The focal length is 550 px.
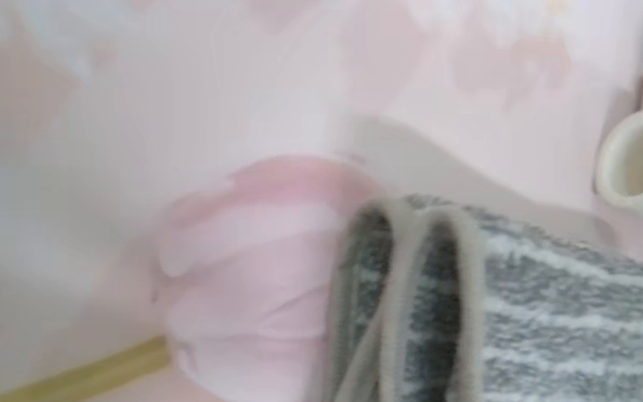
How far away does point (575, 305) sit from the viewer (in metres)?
0.141

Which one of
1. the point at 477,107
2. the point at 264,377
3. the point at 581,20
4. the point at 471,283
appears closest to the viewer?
the point at 471,283

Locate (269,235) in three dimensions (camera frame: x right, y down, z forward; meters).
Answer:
(-0.013, 0.009, 0.145)

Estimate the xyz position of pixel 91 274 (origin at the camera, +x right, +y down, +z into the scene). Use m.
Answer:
(-0.050, 0.016, 0.126)

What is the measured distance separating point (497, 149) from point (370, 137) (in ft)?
0.165

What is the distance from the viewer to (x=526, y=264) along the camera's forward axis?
0.129m

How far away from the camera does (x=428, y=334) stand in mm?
125

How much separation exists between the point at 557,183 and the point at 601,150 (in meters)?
0.026

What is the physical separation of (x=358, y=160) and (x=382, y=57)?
0.094ft

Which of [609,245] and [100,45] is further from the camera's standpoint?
[609,245]

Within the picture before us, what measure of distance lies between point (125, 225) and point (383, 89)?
0.260 feet

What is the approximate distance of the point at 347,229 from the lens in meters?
0.154

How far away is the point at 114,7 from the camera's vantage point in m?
0.132

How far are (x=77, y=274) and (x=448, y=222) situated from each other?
82 mm

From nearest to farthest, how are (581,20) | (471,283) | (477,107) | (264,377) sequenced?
1. (471,283)
2. (264,377)
3. (477,107)
4. (581,20)

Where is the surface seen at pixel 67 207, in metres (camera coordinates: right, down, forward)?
(-0.054, 0.002, 0.125)

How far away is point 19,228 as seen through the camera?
121 millimetres

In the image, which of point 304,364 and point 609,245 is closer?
point 304,364

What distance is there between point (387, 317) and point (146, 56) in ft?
0.254

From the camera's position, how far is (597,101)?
0.687 ft

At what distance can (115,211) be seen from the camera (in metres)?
0.129

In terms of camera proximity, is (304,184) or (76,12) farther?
(304,184)

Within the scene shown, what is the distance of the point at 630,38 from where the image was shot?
0.220 m
